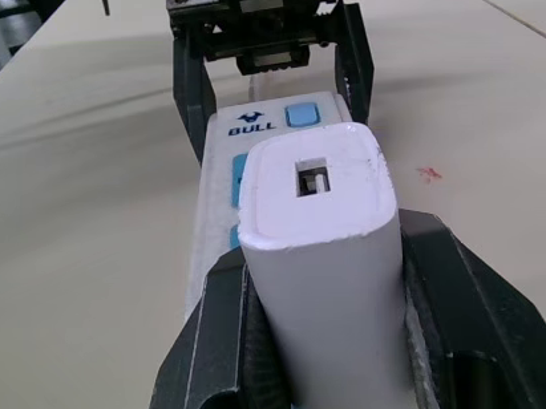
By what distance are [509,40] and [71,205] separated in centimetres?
27.8

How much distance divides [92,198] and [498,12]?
0.315 m

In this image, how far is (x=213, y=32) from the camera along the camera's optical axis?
22.9 centimetres

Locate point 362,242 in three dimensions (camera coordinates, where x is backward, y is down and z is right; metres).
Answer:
(-0.067, 0.005, 0.011)

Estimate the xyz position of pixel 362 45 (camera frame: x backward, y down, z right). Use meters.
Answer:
(-0.222, -0.067, 0.038)

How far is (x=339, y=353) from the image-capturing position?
0.075 m

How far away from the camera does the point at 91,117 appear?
31.5 cm

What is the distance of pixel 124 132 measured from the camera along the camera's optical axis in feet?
0.964

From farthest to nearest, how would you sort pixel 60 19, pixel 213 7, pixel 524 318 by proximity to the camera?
pixel 60 19, pixel 213 7, pixel 524 318

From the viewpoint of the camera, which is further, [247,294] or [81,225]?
[81,225]

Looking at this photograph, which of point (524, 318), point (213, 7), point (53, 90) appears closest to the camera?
point (524, 318)

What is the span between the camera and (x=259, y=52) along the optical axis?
23.5 cm

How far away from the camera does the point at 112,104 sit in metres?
0.327

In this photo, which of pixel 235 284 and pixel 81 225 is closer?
pixel 235 284

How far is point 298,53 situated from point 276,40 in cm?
1.5

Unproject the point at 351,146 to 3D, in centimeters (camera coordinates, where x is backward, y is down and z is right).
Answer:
(-8.7, -1.0, 1.3)

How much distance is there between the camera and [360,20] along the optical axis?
226 millimetres

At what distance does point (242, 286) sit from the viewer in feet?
0.246

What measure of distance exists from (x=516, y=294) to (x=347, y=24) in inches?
7.11

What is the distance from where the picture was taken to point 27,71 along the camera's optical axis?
1.291ft

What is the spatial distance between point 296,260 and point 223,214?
3.01 inches

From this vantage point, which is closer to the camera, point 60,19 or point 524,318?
point 524,318
